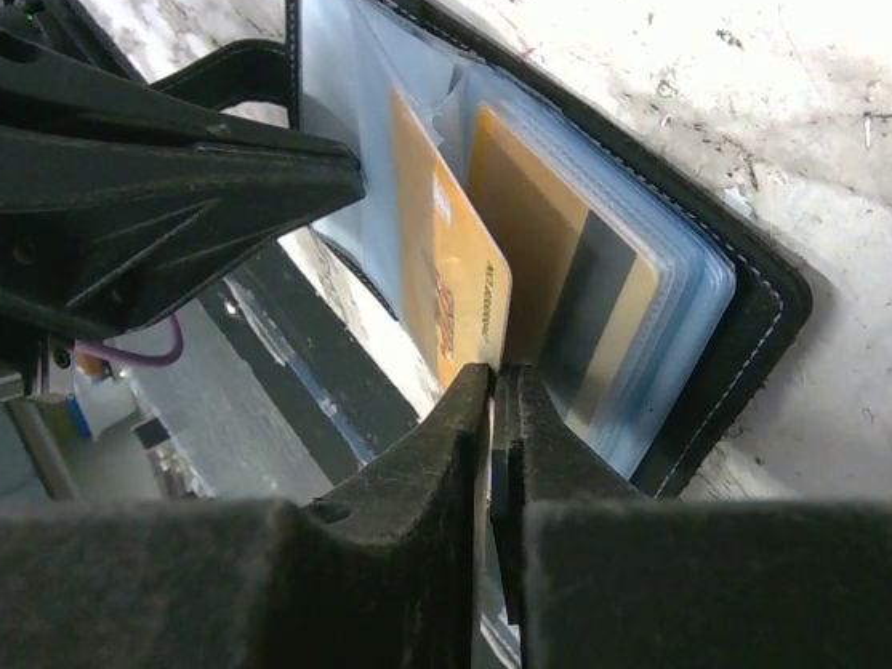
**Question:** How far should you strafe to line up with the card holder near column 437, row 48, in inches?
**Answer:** left 0.5 in

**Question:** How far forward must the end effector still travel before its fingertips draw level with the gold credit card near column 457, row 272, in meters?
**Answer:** 0.018 m

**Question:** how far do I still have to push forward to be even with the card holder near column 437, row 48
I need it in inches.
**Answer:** 2.0 in

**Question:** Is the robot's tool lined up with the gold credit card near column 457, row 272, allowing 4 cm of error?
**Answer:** yes

